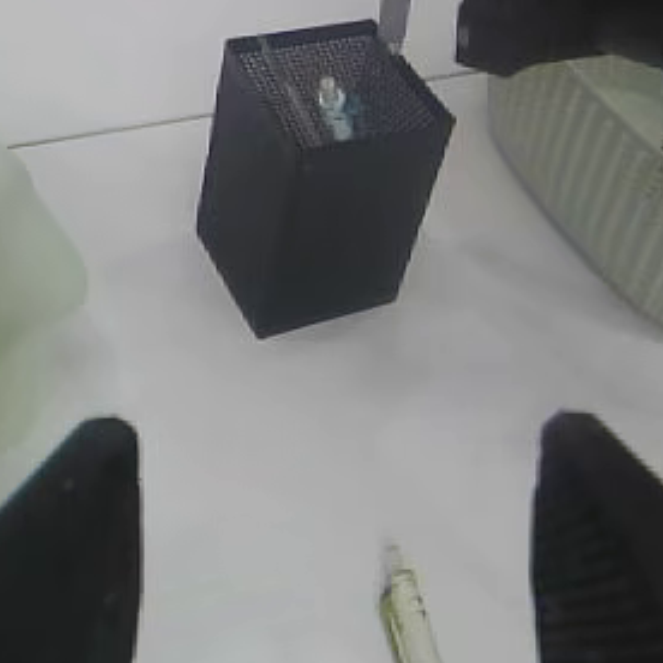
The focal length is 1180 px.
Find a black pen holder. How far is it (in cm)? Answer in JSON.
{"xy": [327, 142], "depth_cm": 43.9}
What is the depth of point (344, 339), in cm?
51.6
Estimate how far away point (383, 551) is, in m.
0.44
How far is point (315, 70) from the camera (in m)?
0.47
